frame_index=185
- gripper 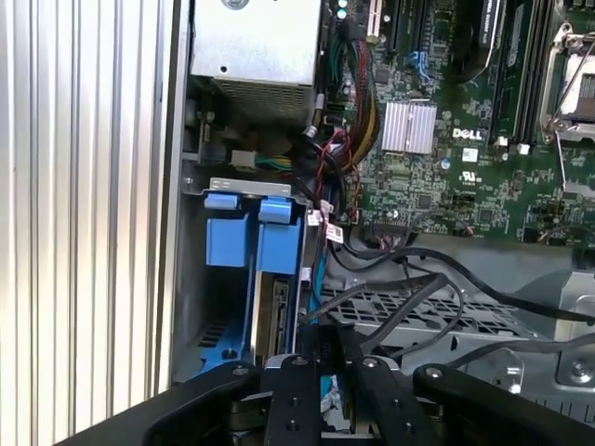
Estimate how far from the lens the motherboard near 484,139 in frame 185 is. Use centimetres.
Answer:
32.8cm.
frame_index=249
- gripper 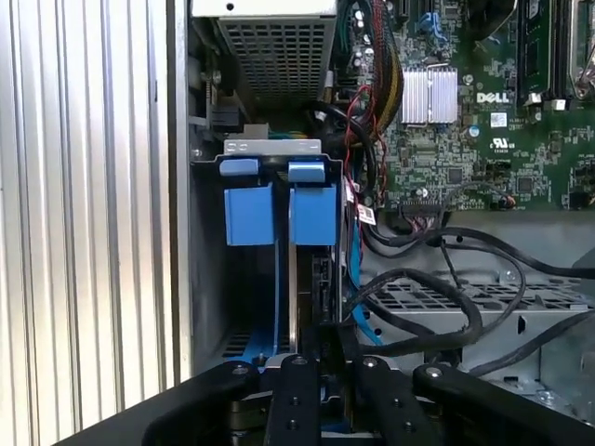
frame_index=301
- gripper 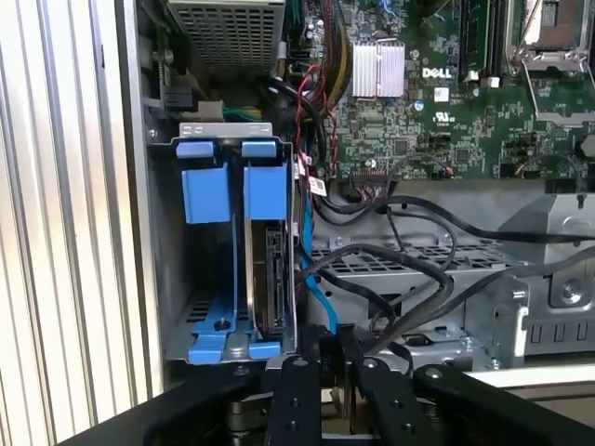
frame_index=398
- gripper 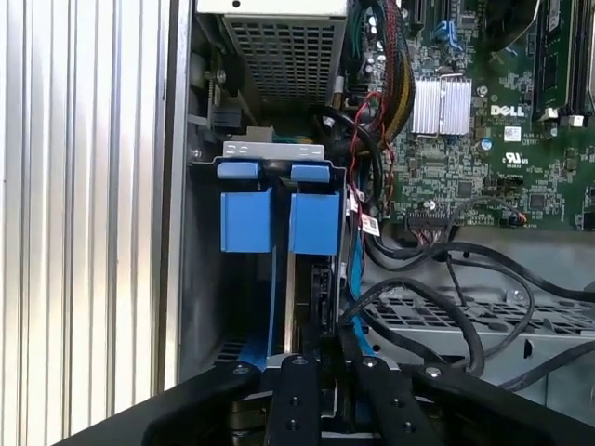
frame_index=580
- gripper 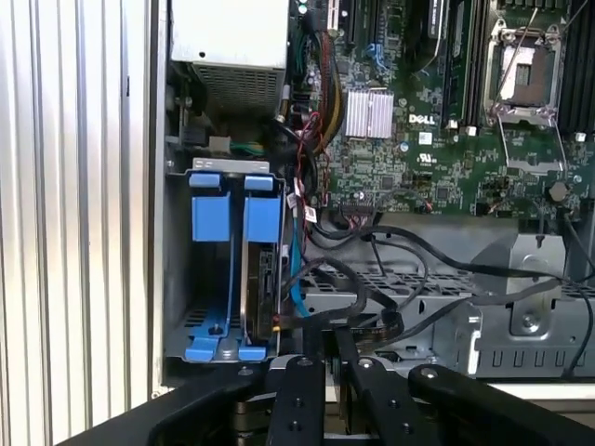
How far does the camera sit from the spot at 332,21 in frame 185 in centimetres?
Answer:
29.6cm.
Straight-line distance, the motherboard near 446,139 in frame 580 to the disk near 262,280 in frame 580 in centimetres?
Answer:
24.9cm.
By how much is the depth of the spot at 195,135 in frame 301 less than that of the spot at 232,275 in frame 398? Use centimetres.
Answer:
7.9cm.
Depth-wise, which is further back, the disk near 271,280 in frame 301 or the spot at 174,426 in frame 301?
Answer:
The disk near 271,280 in frame 301.
